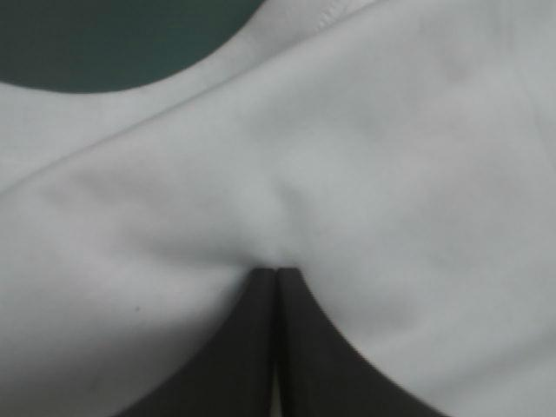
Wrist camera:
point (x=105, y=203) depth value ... 10.7 cm
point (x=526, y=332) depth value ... 14.3 cm
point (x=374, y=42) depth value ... 12.7 cm
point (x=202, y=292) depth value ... 11.4 cm
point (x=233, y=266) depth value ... 11.7 cm
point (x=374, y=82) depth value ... 12.8 cm
